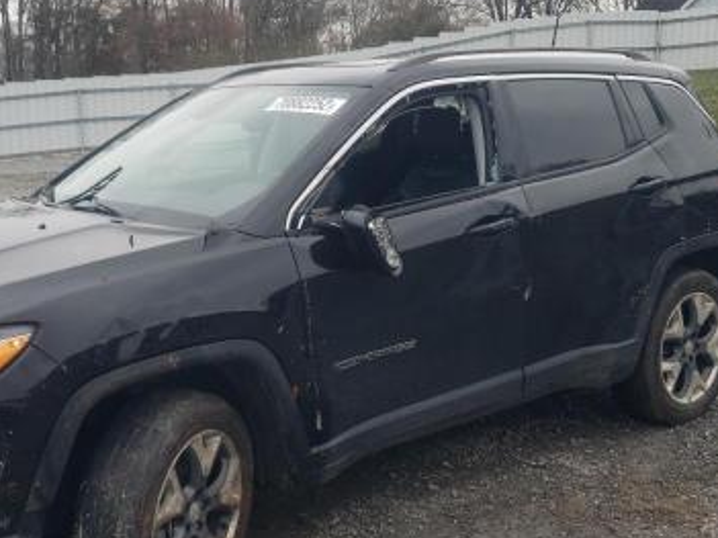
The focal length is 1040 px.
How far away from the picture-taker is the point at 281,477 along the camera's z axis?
3574 millimetres

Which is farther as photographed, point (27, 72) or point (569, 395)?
point (27, 72)

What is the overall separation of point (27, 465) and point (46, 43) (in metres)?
55.3

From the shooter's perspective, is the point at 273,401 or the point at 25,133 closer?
the point at 273,401

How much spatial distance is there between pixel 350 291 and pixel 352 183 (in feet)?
1.41

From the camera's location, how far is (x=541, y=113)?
184 inches

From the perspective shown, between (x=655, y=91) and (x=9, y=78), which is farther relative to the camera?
(x=9, y=78)

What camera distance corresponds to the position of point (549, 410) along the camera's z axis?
5.57 metres

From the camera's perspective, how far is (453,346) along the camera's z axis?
4.05 meters

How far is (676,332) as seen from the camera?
17.0 ft

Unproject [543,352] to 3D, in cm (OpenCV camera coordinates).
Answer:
(77, 36, 447)

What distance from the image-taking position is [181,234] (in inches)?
136

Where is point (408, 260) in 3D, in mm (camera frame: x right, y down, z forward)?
(178, -29, 3858)

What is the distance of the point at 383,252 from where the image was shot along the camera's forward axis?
3551 mm

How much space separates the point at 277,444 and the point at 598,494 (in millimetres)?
1634

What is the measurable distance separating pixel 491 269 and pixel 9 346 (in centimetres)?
202

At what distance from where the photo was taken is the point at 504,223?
4250 mm

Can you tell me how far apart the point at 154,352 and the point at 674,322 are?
294cm

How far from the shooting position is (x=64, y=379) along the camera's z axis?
9.58 feet

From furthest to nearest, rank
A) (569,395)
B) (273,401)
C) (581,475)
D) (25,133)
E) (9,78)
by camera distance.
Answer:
(9,78)
(25,133)
(569,395)
(581,475)
(273,401)

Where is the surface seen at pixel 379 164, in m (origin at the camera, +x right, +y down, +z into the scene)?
(0.07, -0.39, 3.94)

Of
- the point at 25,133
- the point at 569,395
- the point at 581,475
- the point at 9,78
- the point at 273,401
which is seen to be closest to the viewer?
the point at 273,401

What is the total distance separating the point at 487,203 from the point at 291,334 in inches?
45.5
